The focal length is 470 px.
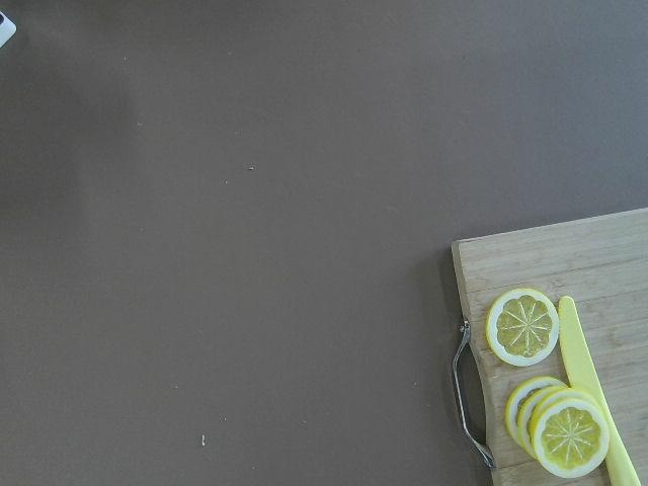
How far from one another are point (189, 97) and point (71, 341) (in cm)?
20.5

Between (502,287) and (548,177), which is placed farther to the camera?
(548,177)

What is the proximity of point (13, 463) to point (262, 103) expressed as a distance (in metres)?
0.324

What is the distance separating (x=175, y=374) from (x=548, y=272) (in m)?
0.296

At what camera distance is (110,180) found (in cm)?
35.8

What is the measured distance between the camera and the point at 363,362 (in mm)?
367

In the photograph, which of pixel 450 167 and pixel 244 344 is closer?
pixel 244 344

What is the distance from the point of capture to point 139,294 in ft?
1.163

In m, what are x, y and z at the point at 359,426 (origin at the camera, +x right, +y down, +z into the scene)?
(0.027, 0.140, 0.363)

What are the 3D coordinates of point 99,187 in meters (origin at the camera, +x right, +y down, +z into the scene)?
(-0.170, -0.044, 0.356)

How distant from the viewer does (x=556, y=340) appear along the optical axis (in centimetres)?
36.0

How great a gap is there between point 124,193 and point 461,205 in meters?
0.264

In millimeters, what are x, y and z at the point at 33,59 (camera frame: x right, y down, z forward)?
(-222, -143, 358)

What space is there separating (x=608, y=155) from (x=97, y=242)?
16.49 inches

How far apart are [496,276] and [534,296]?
0.032m

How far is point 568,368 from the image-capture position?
35.8 centimetres

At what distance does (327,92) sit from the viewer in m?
0.378

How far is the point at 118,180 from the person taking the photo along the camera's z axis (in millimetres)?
358

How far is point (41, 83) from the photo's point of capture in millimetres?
357

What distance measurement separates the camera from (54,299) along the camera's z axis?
34.8 centimetres
